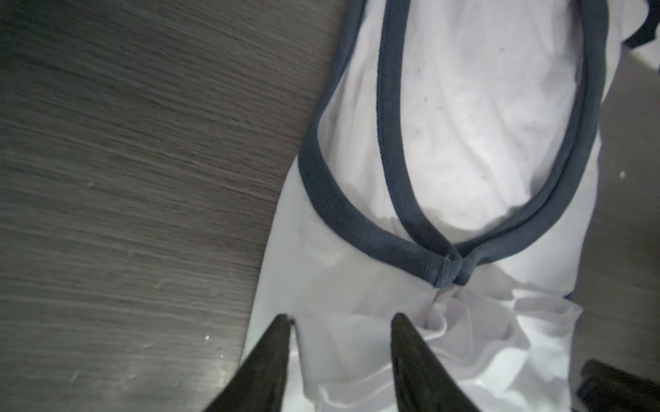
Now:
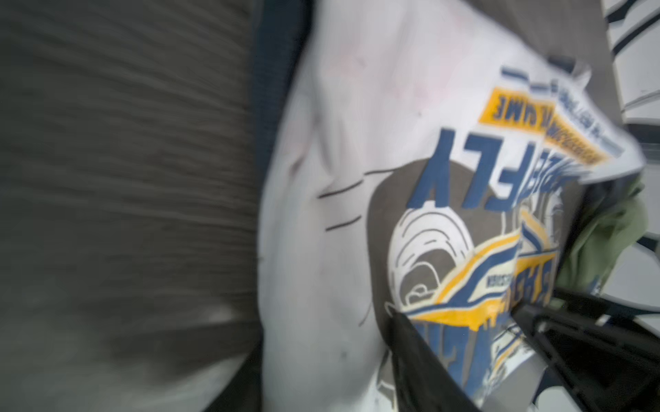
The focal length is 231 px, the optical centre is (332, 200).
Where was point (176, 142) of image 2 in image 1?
[249, 155]
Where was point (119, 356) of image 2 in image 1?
[211, 271]
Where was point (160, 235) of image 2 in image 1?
[237, 203]
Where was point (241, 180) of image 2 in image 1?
[279, 176]
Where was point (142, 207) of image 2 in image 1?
[231, 187]
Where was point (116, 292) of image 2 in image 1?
[215, 231]
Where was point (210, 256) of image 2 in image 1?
[261, 220]
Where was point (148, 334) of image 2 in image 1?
[226, 262]
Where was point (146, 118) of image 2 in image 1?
[238, 145]
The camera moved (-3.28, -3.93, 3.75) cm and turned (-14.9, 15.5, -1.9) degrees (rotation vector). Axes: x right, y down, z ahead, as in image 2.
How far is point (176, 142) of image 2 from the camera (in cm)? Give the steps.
Match in image 1: (249, 155)
Lens distortion: small
Without the rotation = (249, 155) rotated by (14.9, -15.5, 1.9) degrees = (158, 69)
Shift in y = 69 − 142 = -73 px
Pixels from centre = 69 − 200 = -131 px
Depth = (focal length × move down − pixels from centre × move ahead) / shift = (231 × (-3.93) − (-131) × 3.75) / (-73) = (-907.83 − (-491.25)) / (-73) = -416.58 / (-73) = 5.7 cm
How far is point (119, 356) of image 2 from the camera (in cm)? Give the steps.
Match in image 1: (211, 271)
Lens distortion: small, but non-square pixels can throw off triangulation
Estimated depth ≈ 6.6 cm
